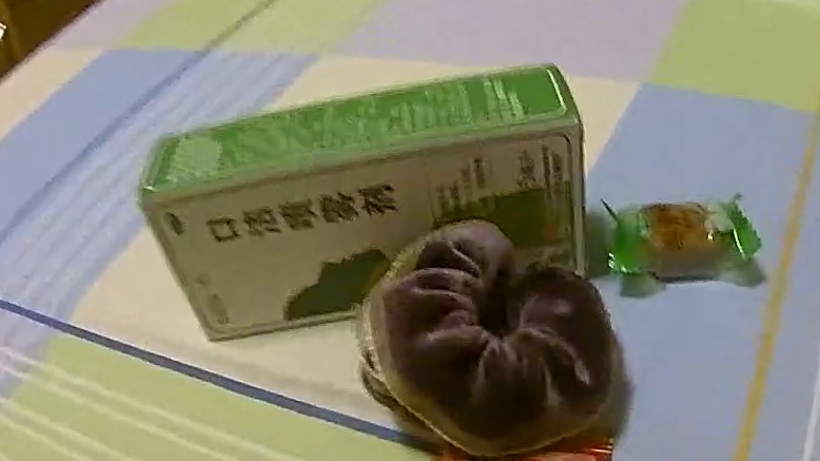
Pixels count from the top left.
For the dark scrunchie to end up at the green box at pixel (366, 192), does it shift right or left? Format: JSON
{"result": "left"}

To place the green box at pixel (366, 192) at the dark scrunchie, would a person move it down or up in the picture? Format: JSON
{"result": "down"}

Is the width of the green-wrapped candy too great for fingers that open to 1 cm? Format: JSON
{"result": true}

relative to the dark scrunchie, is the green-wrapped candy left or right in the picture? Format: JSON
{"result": "right"}

